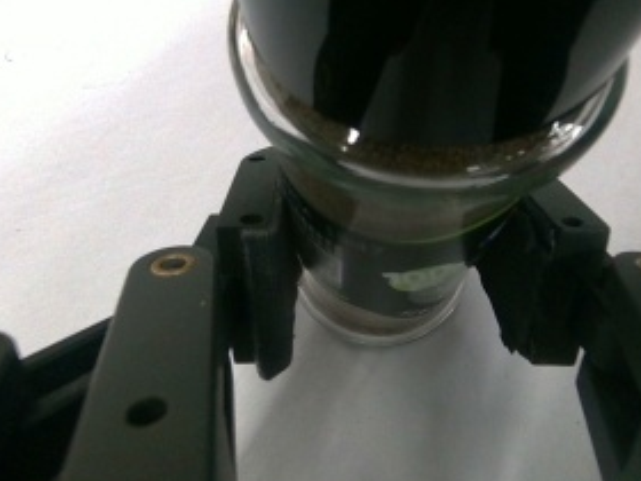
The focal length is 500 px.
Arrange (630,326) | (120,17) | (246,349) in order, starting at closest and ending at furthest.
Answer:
(630,326) → (246,349) → (120,17)

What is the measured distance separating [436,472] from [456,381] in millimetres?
20

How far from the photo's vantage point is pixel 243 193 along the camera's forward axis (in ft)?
0.237

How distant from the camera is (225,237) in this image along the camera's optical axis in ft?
0.209

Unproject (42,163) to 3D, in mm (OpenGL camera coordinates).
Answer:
(-75, 21, -139)

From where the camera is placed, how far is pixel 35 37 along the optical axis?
157 mm

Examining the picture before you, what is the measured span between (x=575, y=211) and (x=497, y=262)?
0.052 feet

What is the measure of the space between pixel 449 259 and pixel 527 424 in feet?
0.213

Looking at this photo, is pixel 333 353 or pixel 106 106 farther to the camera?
pixel 106 106

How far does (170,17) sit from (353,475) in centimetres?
14.2

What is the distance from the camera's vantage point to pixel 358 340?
11.3 cm

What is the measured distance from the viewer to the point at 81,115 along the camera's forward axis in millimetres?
145

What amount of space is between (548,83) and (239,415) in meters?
0.098

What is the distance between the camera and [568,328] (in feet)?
0.205

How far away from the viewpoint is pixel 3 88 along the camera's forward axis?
0.149 metres

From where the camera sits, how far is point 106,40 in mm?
156

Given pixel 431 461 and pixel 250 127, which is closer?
pixel 431 461

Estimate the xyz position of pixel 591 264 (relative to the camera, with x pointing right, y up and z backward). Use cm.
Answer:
(3.4, -0.3, -6.0)

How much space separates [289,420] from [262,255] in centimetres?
6.2

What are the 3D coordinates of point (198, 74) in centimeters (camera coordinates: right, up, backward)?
(-3.6, 4.9, -15.0)

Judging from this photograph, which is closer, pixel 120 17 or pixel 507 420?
pixel 507 420

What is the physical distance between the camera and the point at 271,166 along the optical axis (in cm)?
8.1

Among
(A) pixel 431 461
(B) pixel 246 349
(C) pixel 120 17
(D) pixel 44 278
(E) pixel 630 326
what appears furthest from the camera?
(C) pixel 120 17
